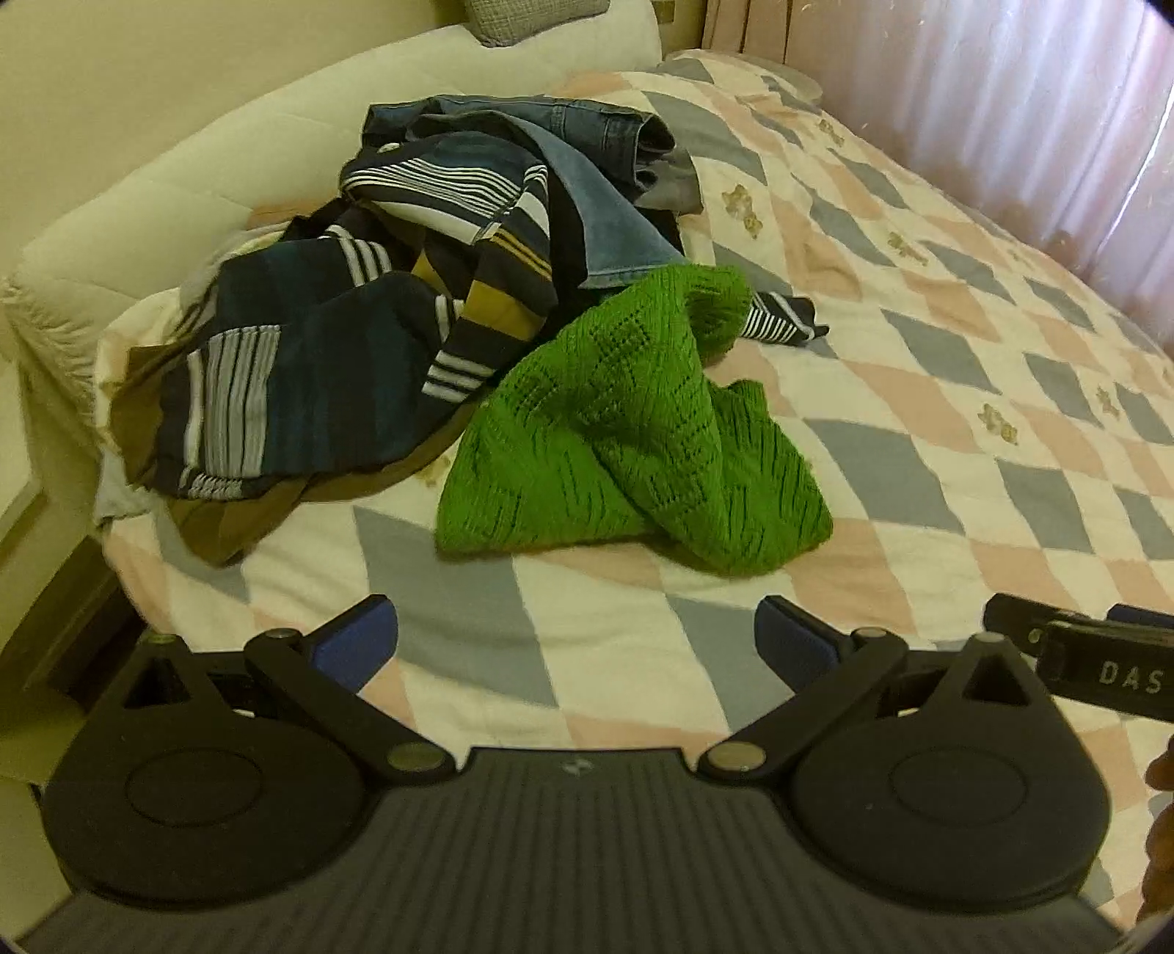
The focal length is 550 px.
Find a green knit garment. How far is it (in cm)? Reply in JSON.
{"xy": [605, 435], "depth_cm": 43.4}
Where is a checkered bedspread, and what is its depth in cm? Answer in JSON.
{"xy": [980, 419], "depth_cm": 57.0}
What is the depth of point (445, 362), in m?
0.397
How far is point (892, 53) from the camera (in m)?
1.046
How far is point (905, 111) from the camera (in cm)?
116.5
